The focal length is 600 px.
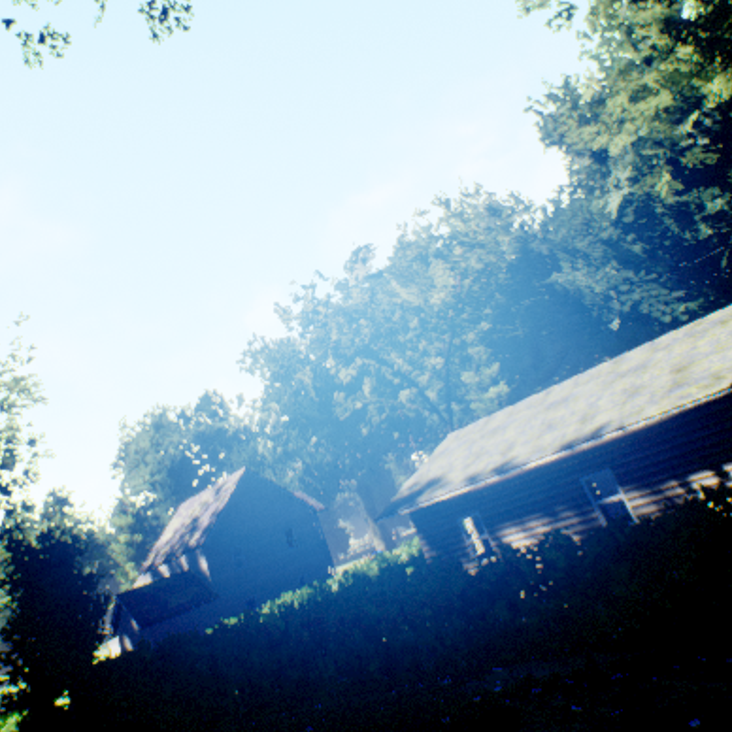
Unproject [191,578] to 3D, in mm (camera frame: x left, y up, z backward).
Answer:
(12592, -14817, -44325)

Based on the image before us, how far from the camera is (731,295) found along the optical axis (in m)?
56.0

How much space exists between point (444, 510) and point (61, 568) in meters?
14.2

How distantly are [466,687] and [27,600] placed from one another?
19.6 meters

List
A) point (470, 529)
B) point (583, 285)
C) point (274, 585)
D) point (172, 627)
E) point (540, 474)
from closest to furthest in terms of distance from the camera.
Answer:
1. point (540, 474)
2. point (470, 529)
3. point (172, 627)
4. point (274, 585)
5. point (583, 285)

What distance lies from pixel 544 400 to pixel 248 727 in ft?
60.6

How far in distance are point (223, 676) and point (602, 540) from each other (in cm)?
1200

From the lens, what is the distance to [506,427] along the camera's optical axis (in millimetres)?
24201

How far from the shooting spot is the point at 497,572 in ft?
35.4

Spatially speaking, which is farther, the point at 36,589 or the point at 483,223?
the point at 483,223

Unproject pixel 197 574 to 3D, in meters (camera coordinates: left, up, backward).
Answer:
(12.29, -14.67, -44.69)

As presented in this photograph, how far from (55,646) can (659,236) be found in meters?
53.1

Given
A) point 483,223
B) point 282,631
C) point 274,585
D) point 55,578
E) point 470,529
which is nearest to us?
point 282,631

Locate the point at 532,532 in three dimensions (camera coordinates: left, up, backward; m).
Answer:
(-5.22, -5.17, -21.01)

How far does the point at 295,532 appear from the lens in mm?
49615

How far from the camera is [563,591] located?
9.91m

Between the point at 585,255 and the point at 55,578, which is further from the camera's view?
the point at 585,255

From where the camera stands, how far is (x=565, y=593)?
9767 millimetres

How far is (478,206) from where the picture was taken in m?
70.5

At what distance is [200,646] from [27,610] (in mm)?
8853

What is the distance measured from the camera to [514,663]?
10.4m

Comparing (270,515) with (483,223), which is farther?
(483,223)

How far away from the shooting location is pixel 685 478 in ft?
58.2
